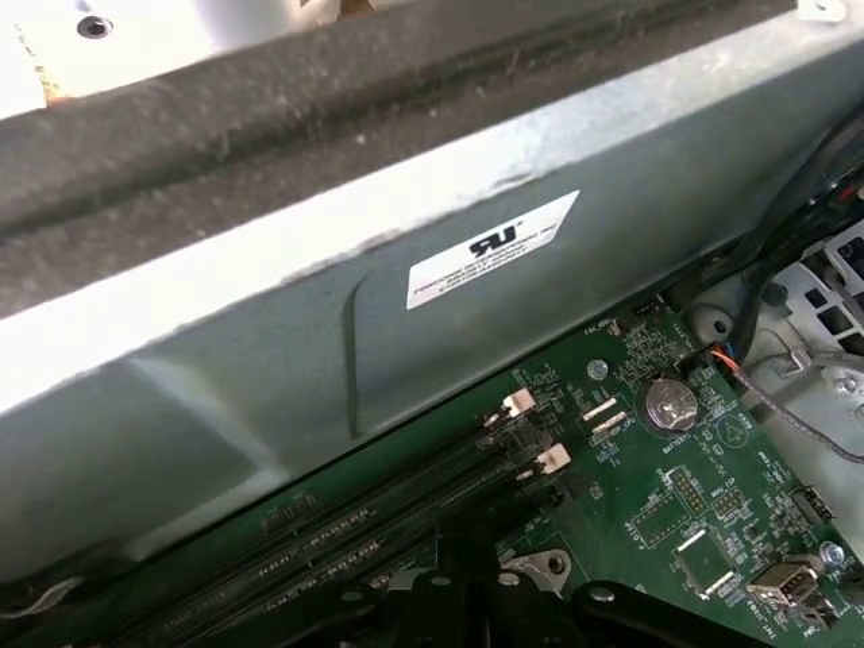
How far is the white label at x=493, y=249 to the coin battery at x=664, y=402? Somewhere around 0.135 m.
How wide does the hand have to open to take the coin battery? That'd be about 0.021 m.
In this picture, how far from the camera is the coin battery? Looks like 0.191 m.
